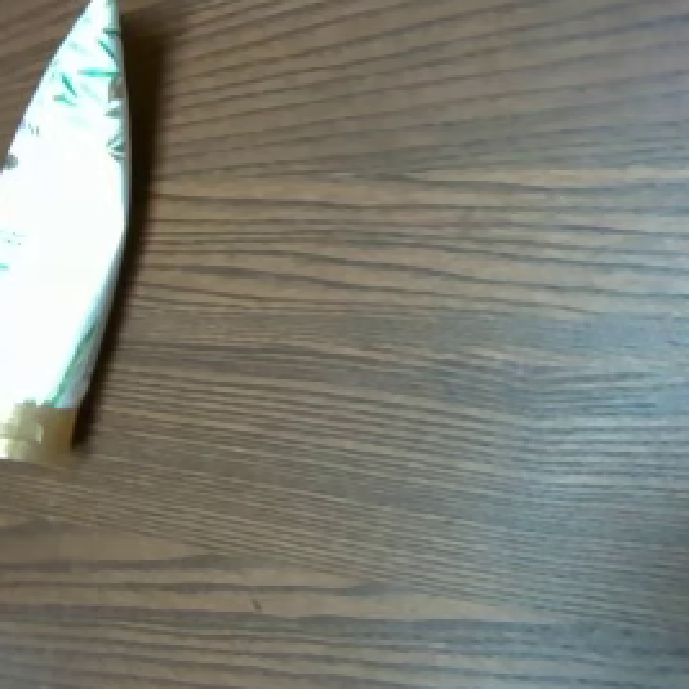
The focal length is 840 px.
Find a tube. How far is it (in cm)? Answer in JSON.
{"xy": [55, 230], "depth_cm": 36.1}
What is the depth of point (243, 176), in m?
0.365
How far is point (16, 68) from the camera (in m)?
0.424
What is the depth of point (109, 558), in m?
0.390
